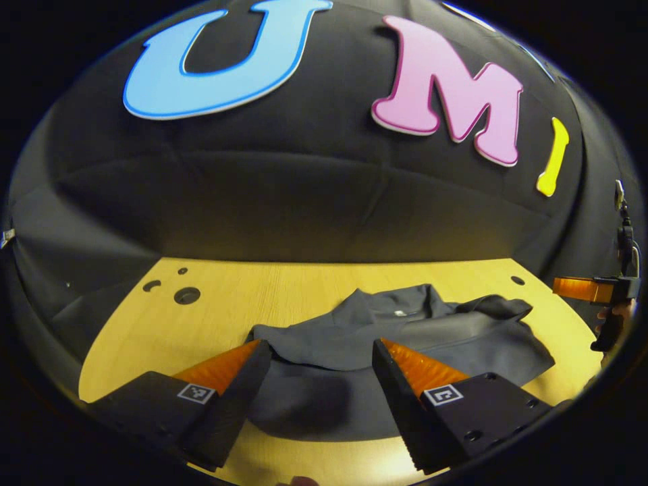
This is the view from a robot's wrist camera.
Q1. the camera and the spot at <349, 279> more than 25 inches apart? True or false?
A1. False.

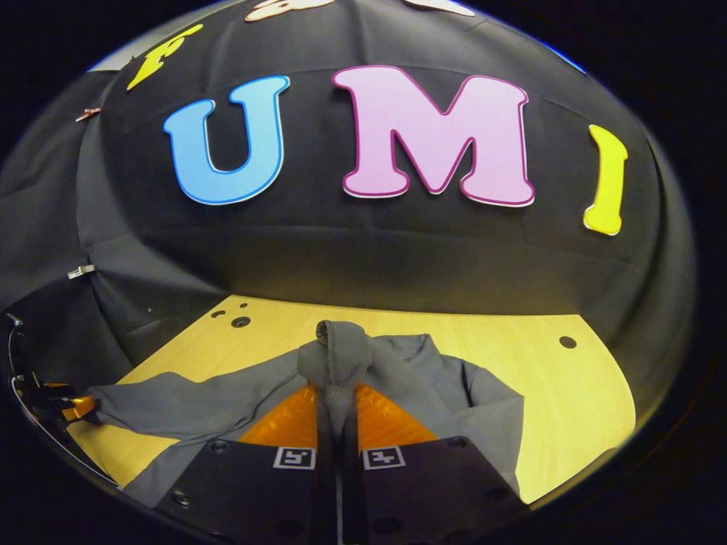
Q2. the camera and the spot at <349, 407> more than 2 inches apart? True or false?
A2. True.

